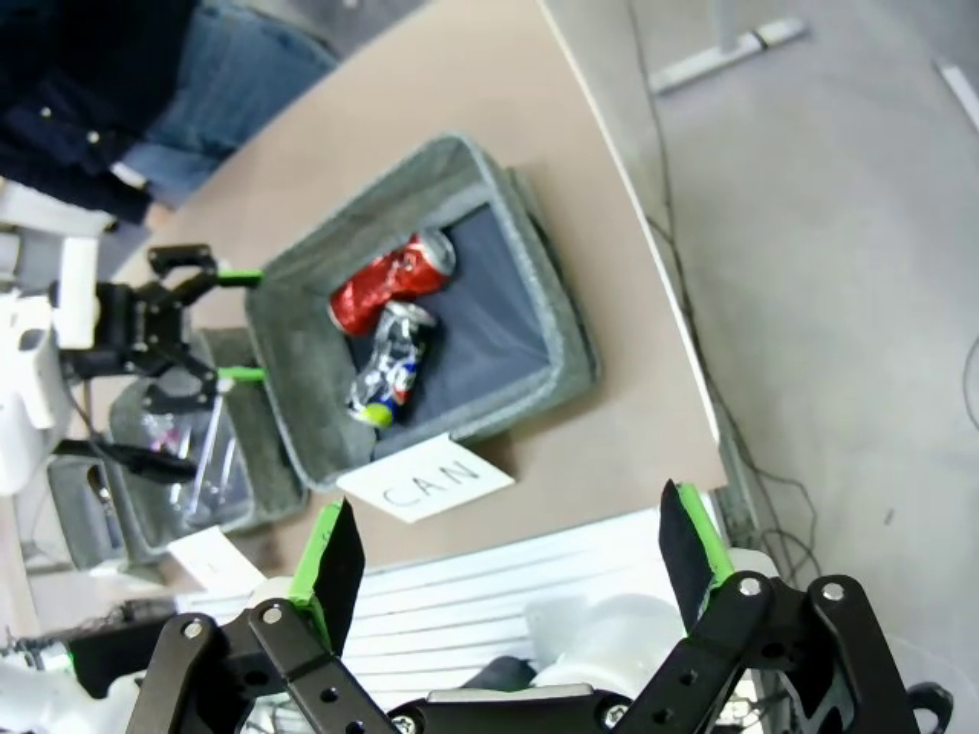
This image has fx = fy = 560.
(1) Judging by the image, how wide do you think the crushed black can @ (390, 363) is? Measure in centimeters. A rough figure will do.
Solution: 5 cm
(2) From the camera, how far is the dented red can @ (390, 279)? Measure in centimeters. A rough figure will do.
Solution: 51 cm
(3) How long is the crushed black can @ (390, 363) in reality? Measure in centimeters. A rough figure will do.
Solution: 12 cm
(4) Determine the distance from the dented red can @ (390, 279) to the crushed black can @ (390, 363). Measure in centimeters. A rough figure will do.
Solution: 8 cm
